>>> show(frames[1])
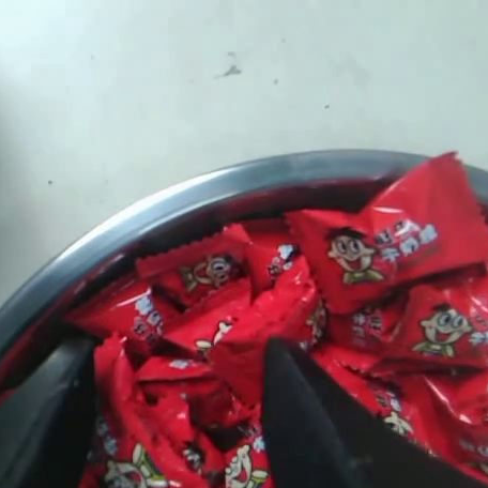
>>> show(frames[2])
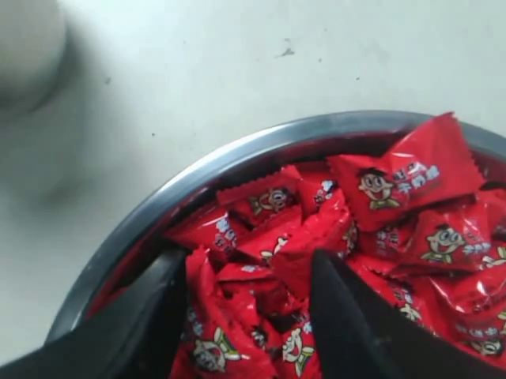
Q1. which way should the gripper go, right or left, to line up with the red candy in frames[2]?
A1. right

